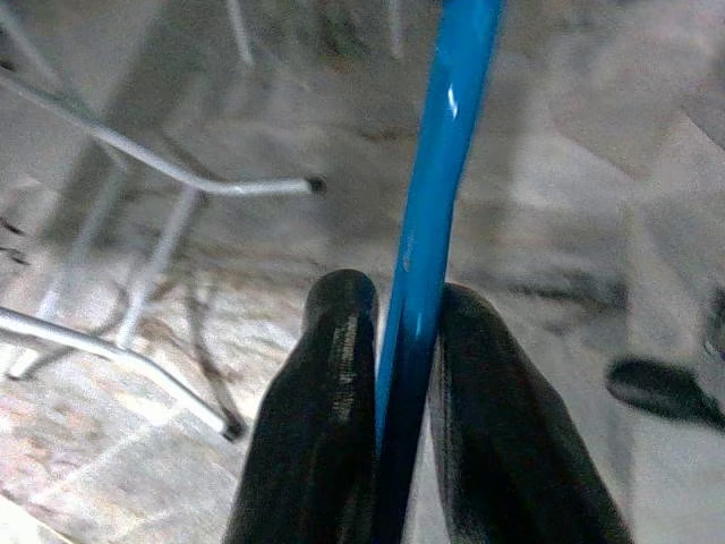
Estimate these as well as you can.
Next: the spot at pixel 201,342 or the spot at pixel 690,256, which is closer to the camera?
spot at pixel 690,256
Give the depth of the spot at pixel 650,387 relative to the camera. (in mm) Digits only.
610
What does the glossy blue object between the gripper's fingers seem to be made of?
It seems to be made of smooth, shiny plastic or painted metal.
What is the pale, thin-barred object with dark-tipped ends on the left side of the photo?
It looks like a rack or frame made of thin rods.
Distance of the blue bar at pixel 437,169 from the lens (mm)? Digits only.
81
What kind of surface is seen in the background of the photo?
It is a mottled grey and whitish surface with some brownish marks, like a stone or tiled floor.
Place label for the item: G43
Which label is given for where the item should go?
The item should go to G43.
